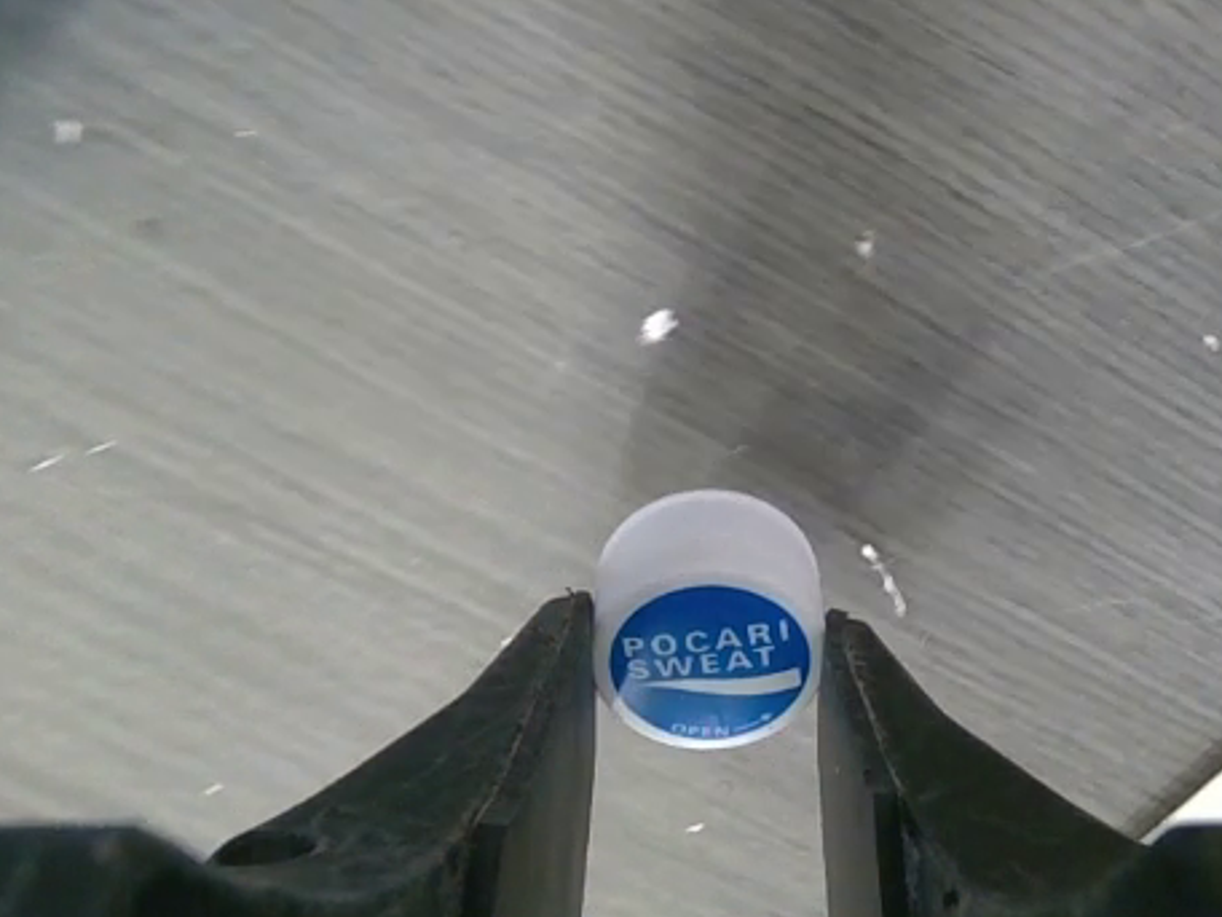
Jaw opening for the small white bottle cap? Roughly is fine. Approximately 3 cm.
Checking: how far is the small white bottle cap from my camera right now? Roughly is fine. Approximately 13 cm.
